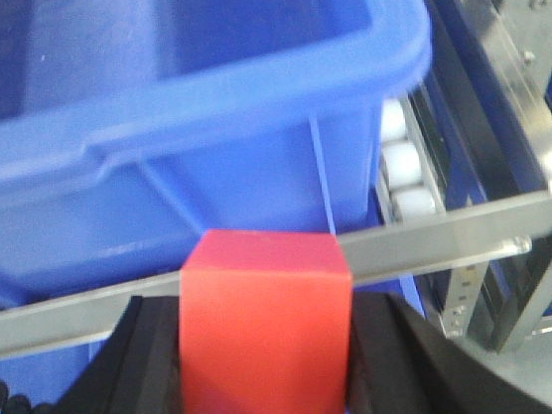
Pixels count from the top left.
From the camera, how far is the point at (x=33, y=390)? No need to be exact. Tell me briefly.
The camera depth at the point at (x=33, y=390) is 89cm.
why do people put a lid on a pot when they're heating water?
a lid keeps the heat in, so the water boils faster.
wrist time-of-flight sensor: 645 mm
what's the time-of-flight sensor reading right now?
the time-of-flight sensor reads 645 mm.
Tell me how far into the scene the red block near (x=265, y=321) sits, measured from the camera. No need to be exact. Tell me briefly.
The depth of the red block near (x=265, y=321) is 10cm.
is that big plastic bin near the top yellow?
no, it's blue
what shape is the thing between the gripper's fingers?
blocky, with rounded corners
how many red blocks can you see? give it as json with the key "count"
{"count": 1}
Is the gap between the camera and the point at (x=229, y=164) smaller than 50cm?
Yes
